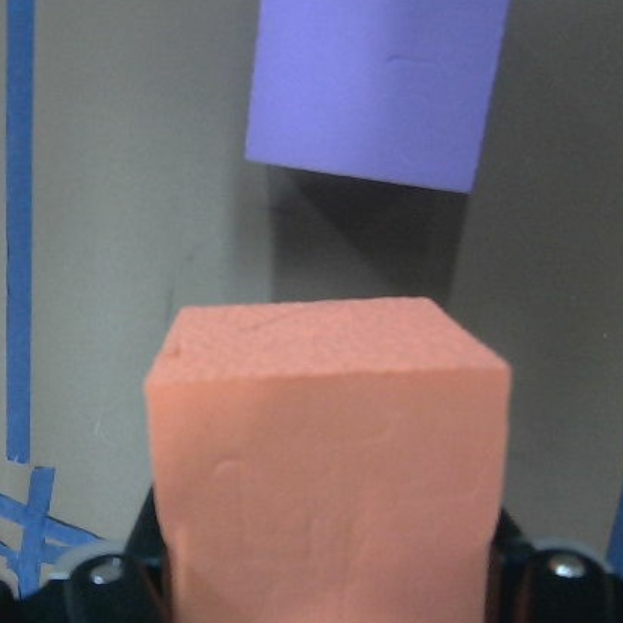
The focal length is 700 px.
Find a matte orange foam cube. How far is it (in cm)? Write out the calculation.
Location: (330, 434)
Opposite edges: (157, 494), (500, 494)
Apparent span = 500 - 157 = 343 px
Physical span: about 5.7 cm
Depth = focal length * physical span / apparent span = 700 * 5.7 / 343 = 11.6 cm
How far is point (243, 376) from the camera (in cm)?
11.2
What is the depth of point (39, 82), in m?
0.249
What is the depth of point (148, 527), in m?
0.125
